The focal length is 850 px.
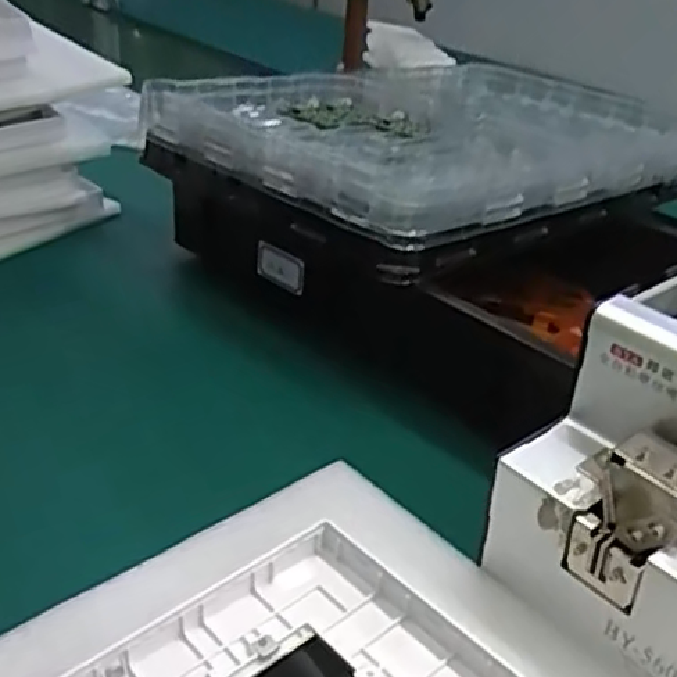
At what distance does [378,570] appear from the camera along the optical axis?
42.4 cm

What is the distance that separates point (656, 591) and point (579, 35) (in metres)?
1.138

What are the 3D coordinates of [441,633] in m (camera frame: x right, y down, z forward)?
(0.048, 0.138, 0.397)

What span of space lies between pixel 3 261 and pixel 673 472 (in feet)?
2.226

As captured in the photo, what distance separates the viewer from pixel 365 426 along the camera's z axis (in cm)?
78.5

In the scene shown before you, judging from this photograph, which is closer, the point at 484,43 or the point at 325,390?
the point at 325,390

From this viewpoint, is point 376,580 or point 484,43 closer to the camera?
point 376,580

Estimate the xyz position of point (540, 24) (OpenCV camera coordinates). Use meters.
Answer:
(0.320, -0.498, 1.338)

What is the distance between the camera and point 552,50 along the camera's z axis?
135.6 cm

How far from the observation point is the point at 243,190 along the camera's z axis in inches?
26.15

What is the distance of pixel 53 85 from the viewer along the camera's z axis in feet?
2.782

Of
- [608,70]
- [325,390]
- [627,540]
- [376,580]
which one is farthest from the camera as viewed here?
[608,70]

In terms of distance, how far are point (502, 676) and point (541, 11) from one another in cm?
117.3

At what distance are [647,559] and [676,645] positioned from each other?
0.128 feet

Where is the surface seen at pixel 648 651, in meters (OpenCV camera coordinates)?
(0.137, 0.138, 0.374)

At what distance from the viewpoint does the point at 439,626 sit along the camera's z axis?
39.8cm

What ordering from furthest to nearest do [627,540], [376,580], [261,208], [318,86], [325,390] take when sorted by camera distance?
[318,86] > [325,390] > [261,208] > [376,580] > [627,540]

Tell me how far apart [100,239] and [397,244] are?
45.1 centimetres

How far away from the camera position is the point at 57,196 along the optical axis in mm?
876

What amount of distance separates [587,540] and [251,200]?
1.266 feet

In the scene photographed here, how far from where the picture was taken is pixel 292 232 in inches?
25.02

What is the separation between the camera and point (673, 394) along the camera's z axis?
1.275ft

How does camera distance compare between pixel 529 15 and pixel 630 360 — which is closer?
pixel 630 360
